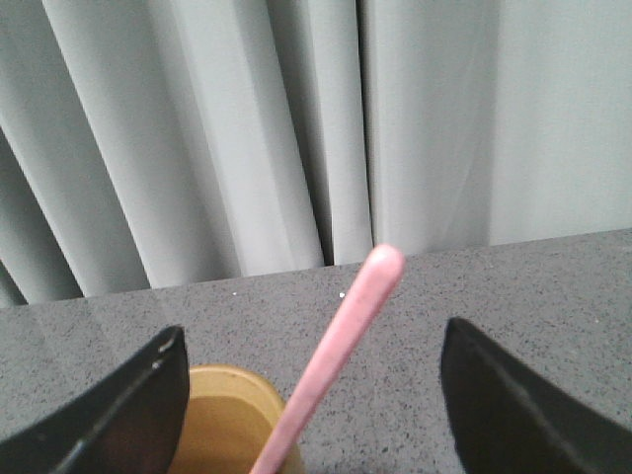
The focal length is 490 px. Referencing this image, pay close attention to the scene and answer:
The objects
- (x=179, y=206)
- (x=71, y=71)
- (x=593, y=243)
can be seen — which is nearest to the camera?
(x=71, y=71)

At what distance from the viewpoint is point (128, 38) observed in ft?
1.374

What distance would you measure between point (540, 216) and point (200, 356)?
0.345m

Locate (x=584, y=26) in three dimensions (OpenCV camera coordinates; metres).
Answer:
(0.218, -0.160, 0.393)

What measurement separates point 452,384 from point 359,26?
0.349m

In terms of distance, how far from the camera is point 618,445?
0.065 m

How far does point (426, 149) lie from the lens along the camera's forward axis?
0.440 metres

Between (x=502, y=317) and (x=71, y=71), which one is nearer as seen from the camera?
(x=502, y=317)

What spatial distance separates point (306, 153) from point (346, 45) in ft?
0.360

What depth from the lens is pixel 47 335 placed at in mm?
477

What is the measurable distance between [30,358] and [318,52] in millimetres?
375

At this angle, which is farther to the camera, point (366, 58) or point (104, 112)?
point (104, 112)

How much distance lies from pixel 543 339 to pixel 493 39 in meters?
0.248

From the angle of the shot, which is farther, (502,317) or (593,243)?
(593,243)

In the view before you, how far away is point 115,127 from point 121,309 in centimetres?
18.0

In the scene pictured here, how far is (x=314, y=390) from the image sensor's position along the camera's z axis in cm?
12.4

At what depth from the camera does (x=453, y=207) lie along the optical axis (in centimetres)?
47.9

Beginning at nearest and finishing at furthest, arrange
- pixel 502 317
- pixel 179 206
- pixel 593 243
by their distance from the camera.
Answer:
pixel 502 317 < pixel 593 243 < pixel 179 206

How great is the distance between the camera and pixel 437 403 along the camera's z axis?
1.060 ft

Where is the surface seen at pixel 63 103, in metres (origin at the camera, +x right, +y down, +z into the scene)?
(-0.232, -0.114, 0.458)

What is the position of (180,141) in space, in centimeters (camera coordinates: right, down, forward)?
(-13.1, -8.3, 48.1)

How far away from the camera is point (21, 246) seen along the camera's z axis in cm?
52.5

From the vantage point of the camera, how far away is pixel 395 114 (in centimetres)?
41.5
